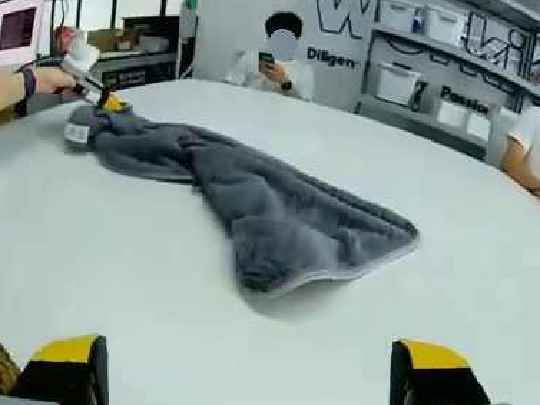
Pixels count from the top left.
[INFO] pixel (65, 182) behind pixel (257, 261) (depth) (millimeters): 97
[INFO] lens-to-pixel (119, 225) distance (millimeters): 324
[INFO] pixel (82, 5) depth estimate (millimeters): 3508
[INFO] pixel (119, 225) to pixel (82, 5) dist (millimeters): 5443
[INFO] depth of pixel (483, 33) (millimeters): 1946
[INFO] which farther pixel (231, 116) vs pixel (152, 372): pixel (231, 116)
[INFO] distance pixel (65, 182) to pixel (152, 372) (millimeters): 330
